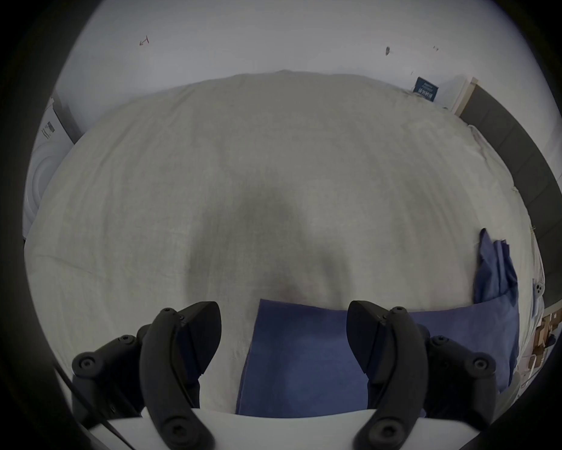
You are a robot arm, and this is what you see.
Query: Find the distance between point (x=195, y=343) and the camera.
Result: The camera is 7 cm from point (x=195, y=343).
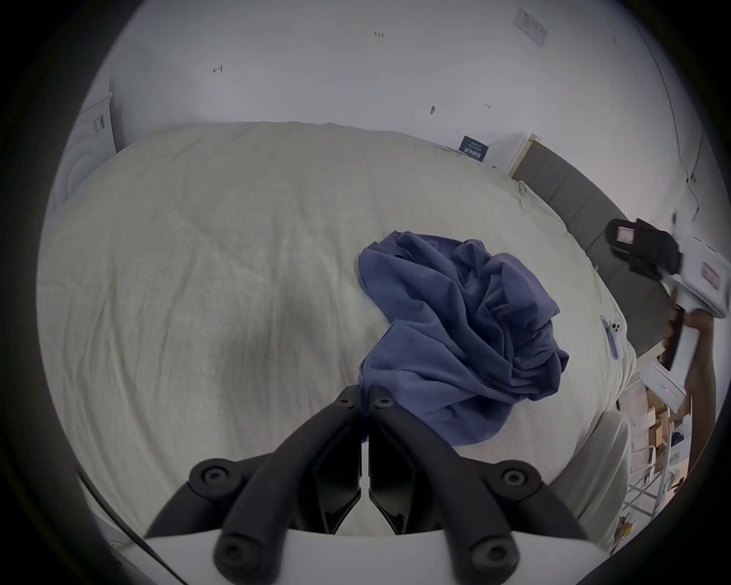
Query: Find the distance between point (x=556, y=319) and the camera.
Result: The camera is 33 cm from point (x=556, y=319).
